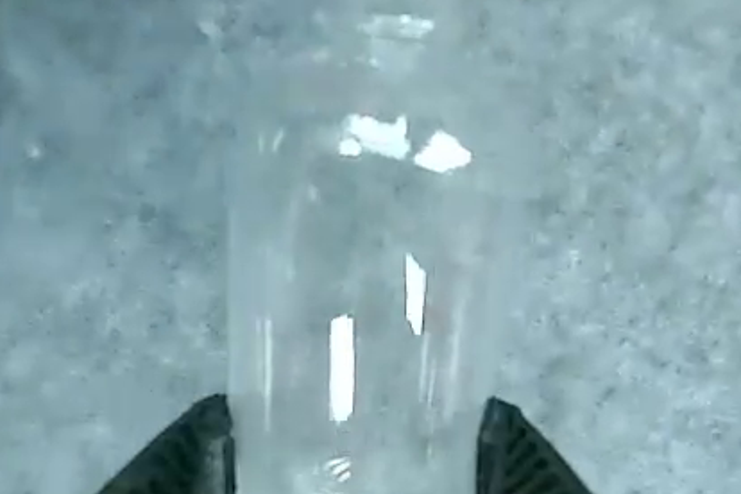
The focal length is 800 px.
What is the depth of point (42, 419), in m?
0.159
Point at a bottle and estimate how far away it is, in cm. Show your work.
Location: (371, 215)
Endpoints: (230, 303), (500, 310)
Size in the image = sqrt((500 - 230)^2 + (310 - 303)^2) = 270 px
Real size: about 5.3 cm
Distance from the camera = focal length * real size / size in the image = 800 * 5.3 / 270 = 15.7 cm
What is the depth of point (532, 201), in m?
0.164
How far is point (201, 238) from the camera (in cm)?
15.7
